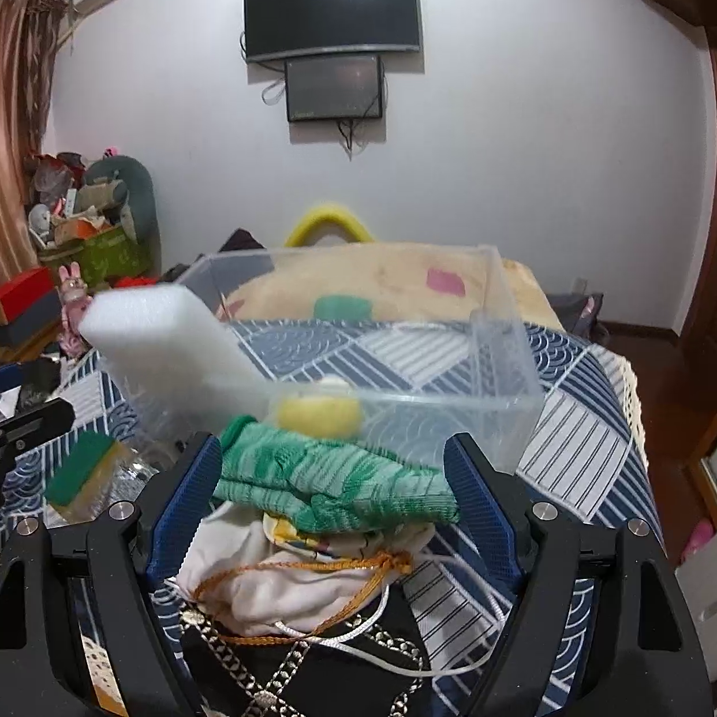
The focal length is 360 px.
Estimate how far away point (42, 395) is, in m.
0.575
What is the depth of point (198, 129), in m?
1.353
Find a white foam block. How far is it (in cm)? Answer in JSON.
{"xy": [166, 340], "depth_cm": 15.2}
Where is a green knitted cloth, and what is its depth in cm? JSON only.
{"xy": [334, 479], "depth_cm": 12.8}
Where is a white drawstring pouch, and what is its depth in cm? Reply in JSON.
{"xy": [284, 579], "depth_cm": 10.9}
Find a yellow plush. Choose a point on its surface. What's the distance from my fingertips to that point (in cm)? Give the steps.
Where the fingertips would meet: pixel (333, 449), depth ≈ 12.9 cm
Yellow plush: pixel (320, 411), depth ≈ 16.4 cm
Forward = object depth - fingertip depth = 16.4 - 12.9 = 3.5 cm
Right of the fingertips ≈ -0.6 cm
Down from the fingertips ≈ -0.8 cm
Distance = √(forward² + right² + down²) = √(3.5² + (-0.6)² + (-0.8)²) = 3.6 cm
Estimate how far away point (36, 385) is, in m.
0.596
